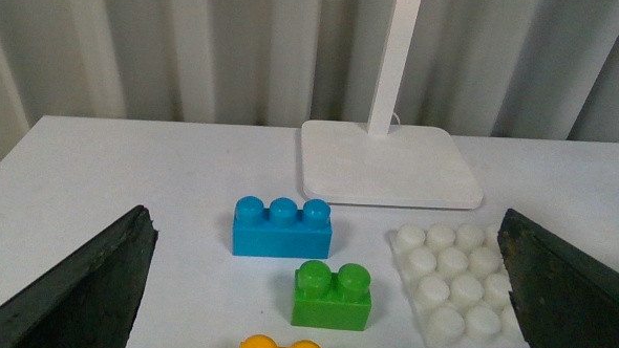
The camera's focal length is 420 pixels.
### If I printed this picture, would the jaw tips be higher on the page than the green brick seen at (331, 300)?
Yes

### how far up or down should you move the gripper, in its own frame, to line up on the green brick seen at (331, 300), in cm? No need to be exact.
22 cm down

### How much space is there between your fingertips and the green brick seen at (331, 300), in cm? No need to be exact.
Approximately 27 cm

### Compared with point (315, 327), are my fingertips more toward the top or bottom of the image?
Top

